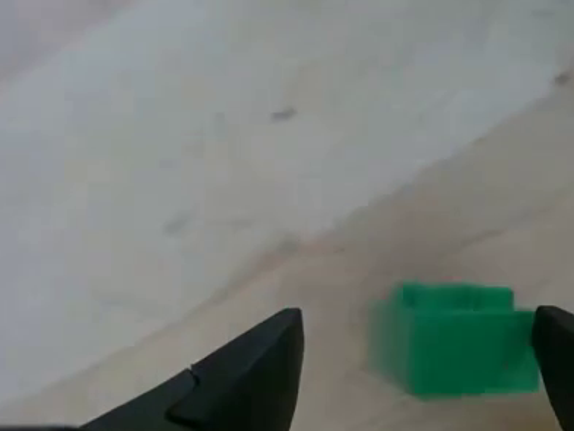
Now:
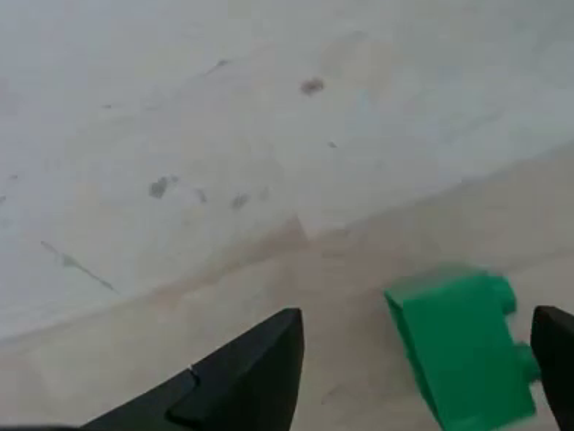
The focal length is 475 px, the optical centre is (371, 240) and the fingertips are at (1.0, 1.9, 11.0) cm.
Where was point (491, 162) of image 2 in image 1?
[452, 143]
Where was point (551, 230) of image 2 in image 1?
[522, 193]
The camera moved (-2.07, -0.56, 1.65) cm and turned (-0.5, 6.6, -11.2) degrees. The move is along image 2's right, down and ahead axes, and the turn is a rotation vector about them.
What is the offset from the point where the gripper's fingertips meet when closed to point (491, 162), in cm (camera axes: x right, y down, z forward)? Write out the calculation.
In image 1: (452, 143)
Lens distortion: small
Corrected for the turn = (452, 143) rotated by (0.5, -6.6, 11.2) degrees = (414, 152)
Parallax in x = 414 - 491 = -77 px
Pixels from centre = 414 - 371 = 43 px
Depth = (focal length * move right - pixels from centre * move ahead) / parallax = (475 * (-2.07) - 43 * 1.65) / (-77) = (-983.25 - 70.95) / (-77) = -1054.2 / (-77) = 13.7 cm
Right of the camera = (x - centre x) * depth / focal length = (491 - 371) * 13.7 / 475 = 3.5 cm
Down from the camera = (y - centre y) * depth / focal length = (162 - 240) * 13.7 / 475 = -2.2 cm
Offset = (right, down, depth) - fingertips = (3.5, -2.2, 13.7) - (1.0, 1.9, 11.0) = (2.5, -4.1, 2.7) cm
If I closed now, would that point be between the fingertips? no
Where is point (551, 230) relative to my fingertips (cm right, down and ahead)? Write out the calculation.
In image 1: (522, 193)
Lens distortion: small
Corrected for the turn = (522, 193) rotated by (0.5, -6.6, 11.2) degrees = (470, 214)
Parallax in x = 470 - 551 = -81 px
Pixels from centre = 470 - 371 = 99 px
Depth = (focal length * move right - pixels from centre * move ahead) / parallax = (475 * (-2.07) - 99 * 1.65) / (-81) = (-983.25 - 163.35) / (-81) = -1146.6 / (-81) = 14.2 cm
Right of the camera = (x - centre x) * depth / focal length = (551 - 371) * 14.2 / 475 = 5.4 cm
Down from the camera = (y - centre y) * depth / focal length = (230 - 240) * 14.2 / 475 = -0.3 cm
Offset = (right, down, depth) - fingertips = (5.4, -0.3, 14.2) - (1.0, 1.9, 11.0) = (4.4, -2.2, 3.2) cm
If I closed now, would that point be between the fingertips? no
